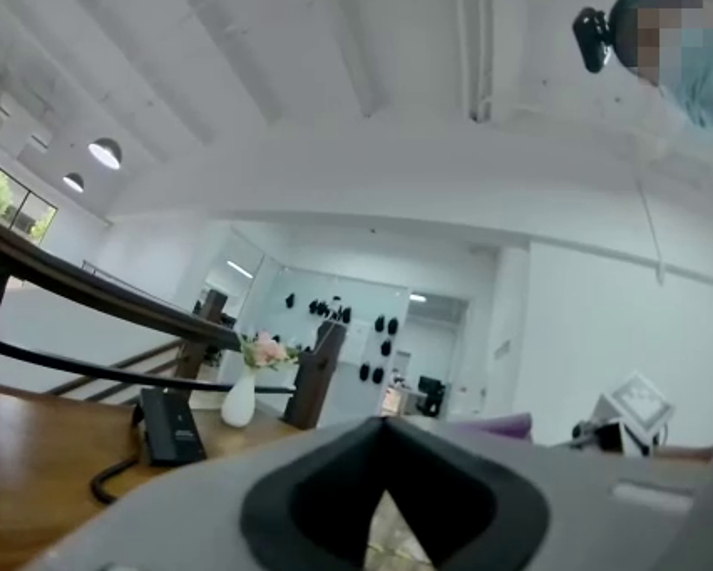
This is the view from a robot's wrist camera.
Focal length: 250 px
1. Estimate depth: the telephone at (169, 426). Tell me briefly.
Approximately 60 centimetres.
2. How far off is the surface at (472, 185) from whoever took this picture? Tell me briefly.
Approximately 228 centimetres.
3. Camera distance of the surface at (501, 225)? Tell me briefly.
205 centimetres, roughly.
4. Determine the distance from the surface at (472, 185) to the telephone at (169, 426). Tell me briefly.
Around 279 centimetres, point to point.
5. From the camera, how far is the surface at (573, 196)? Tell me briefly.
197 centimetres.
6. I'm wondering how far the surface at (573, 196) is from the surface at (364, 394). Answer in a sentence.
The distance is about 379 centimetres.
